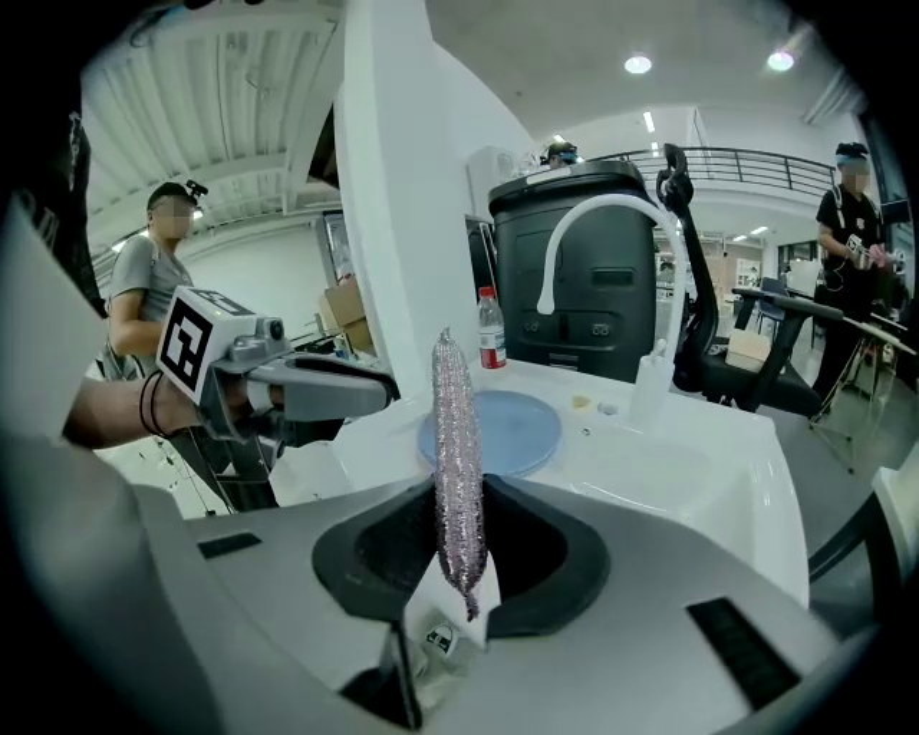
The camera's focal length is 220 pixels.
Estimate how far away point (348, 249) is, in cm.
189.5
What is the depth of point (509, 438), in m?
0.380
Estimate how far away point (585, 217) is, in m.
0.505
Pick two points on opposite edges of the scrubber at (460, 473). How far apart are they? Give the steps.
Real size ≈ 2.2 cm
Opposite edges: (434, 475), (482, 473)
Size in pixels = √((482 - 434)² + (475 - 473)²) = 48 px
